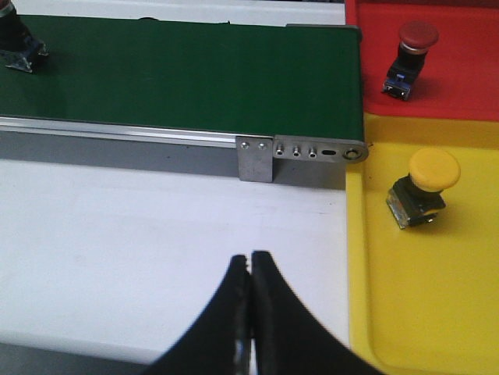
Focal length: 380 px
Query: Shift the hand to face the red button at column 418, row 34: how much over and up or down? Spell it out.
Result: right by sixteen centimetres, then up by seven centimetres
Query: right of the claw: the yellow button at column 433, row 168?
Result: yes
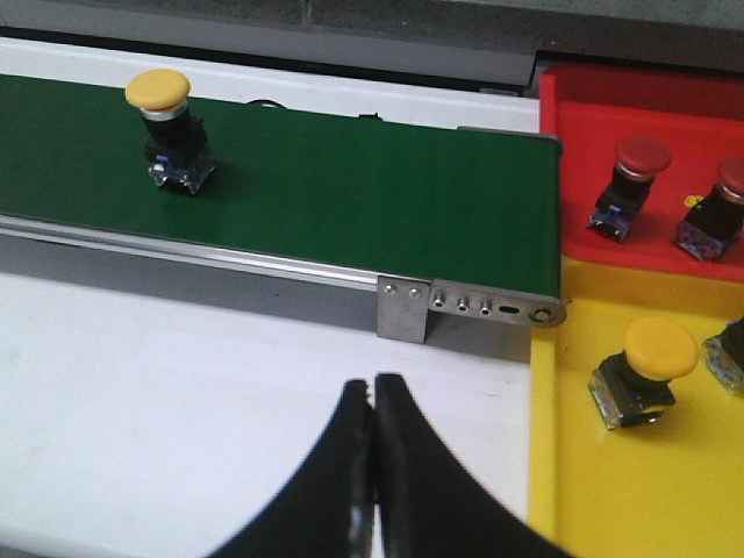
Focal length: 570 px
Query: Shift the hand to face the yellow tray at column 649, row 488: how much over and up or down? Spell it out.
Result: right by sixteen centimetres, then down by sixteen centimetres
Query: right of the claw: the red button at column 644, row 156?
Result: yes
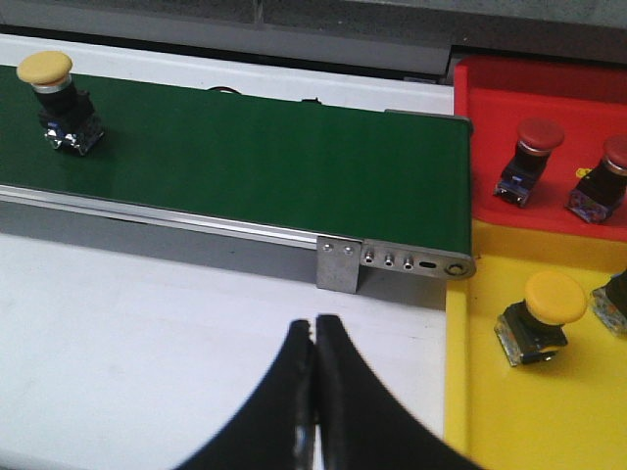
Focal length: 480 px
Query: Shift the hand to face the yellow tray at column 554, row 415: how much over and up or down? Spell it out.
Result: right by sixteen centimetres, then down by seventeen centimetres
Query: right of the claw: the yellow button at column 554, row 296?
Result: yes
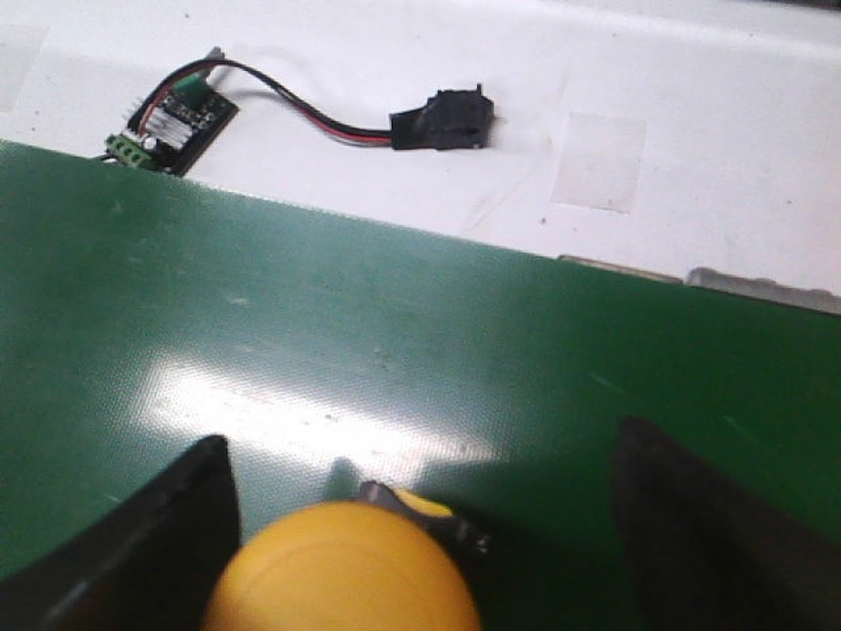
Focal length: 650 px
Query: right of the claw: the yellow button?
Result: no
